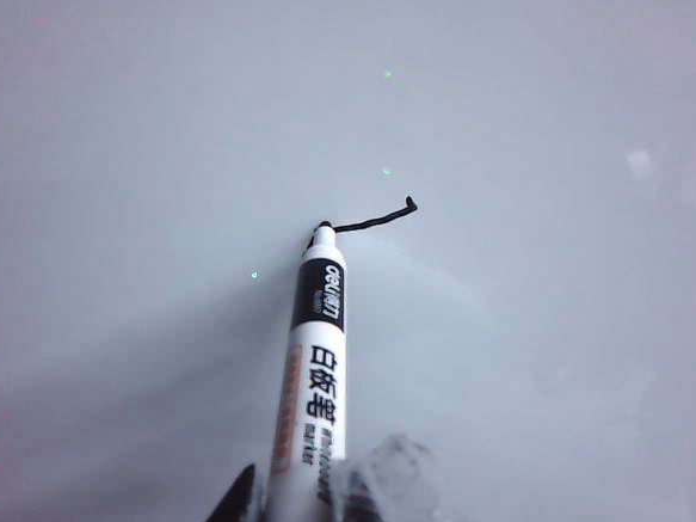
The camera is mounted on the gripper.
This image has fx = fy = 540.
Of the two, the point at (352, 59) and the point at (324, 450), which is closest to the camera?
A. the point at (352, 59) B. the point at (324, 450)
B
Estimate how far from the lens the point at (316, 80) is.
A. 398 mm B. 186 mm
B
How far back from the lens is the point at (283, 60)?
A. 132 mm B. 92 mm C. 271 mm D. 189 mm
D
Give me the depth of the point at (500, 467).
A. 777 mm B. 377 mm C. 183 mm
C
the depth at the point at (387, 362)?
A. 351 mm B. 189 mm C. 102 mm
B
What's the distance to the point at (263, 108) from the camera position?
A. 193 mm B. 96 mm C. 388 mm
A
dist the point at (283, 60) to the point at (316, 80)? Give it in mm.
14 mm
